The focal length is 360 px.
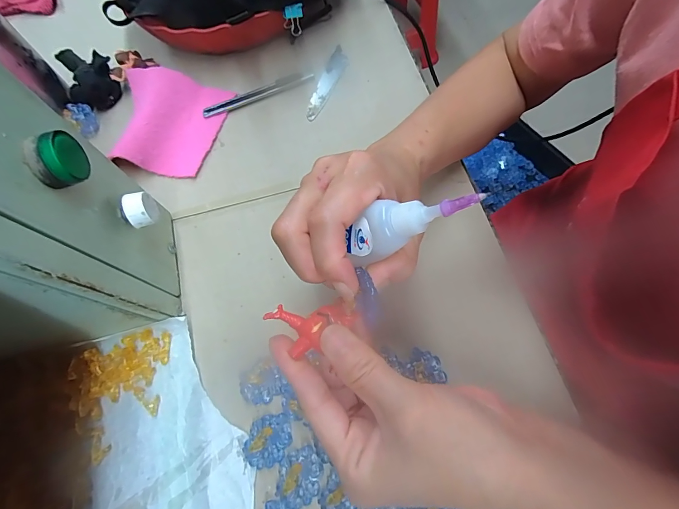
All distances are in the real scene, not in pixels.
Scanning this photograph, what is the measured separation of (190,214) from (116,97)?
181mm

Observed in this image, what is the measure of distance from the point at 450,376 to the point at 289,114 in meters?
0.297

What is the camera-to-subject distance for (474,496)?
0.497 ft

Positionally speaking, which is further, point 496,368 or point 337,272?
point 496,368

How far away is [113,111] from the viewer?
0.396m

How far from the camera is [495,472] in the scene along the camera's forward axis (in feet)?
0.491

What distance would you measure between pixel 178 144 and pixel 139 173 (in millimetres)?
48

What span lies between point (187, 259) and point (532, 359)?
0.985 feet

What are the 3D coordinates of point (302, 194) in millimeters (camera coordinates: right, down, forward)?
(-19, -32, 189)

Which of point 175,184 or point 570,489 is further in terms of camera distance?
point 175,184

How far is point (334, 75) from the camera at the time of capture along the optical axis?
392mm

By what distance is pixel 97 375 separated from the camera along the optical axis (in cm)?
26.8

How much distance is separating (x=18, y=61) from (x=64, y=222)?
265 mm

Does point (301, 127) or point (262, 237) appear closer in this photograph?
point (262, 237)

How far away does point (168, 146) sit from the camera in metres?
0.360

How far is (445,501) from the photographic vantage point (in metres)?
0.155

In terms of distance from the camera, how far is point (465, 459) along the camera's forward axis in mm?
148

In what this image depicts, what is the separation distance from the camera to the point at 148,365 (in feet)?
0.900

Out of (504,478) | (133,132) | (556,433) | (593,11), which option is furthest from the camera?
(133,132)

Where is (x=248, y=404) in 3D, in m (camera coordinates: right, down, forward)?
(-0.071, 0.116, 0.277)

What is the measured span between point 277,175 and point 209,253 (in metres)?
0.101

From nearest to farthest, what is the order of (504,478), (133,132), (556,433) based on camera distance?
(504,478) → (556,433) → (133,132)

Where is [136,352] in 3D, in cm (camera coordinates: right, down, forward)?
(-15.8, 7.6, 27.8)
